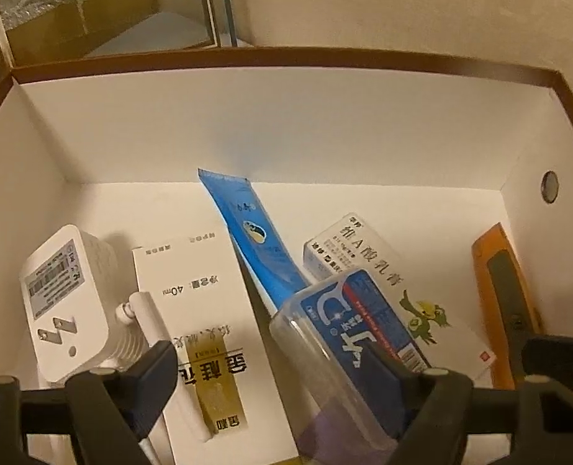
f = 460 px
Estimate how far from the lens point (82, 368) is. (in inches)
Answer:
From where the picture was taken, point (82, 368) is about 8.5 inches away.
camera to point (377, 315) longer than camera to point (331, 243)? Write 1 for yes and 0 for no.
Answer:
0
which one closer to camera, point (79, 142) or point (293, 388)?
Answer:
Out of point (79, 142) and point (293, 388), closest to the camera is point (293, 388).
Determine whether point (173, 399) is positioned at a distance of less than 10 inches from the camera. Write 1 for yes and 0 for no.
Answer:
1
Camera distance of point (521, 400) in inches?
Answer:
From where the picture was taken, point (521, 400) is about 3.1 inches away.
